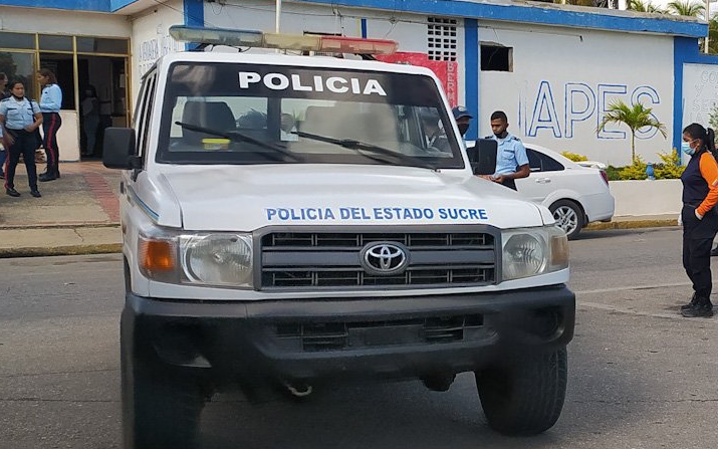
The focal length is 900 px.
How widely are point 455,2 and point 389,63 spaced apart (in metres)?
14.5

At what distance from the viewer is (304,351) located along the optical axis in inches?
141

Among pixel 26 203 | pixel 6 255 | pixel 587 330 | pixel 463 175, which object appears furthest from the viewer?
pixel 26 203

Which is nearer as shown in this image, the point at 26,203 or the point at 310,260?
the point at 310,260

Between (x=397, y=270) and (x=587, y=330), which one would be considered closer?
(x=397, y=270)

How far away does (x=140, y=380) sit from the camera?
3603 millimetres

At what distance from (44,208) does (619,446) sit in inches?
459

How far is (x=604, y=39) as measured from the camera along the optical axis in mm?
21258

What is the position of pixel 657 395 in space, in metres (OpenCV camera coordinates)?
(1.72, 0.99, 5.18)

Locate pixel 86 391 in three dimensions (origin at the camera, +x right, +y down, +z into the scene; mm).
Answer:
(-1604, 983, 5308)

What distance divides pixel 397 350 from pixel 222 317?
718mm

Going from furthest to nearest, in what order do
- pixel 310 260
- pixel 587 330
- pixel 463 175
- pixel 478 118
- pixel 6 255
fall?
pixel 478 118 → pixel 6 255 → pixel 587 330 → pixel 463 175 → pixel 310 260

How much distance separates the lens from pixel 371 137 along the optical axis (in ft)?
16.1

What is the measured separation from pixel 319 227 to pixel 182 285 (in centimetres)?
59

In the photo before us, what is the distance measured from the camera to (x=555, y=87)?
20.7m

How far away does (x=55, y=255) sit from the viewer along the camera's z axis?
38.8 ft

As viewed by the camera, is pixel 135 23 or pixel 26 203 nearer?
pixel 26 203

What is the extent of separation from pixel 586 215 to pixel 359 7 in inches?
295

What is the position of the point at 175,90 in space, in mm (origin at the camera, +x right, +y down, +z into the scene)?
(-986, -717, 4832)

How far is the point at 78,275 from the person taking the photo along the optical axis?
9.82m

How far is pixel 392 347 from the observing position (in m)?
3.65

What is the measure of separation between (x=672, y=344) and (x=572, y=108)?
49.6 feet

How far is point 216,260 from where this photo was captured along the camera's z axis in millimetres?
3573
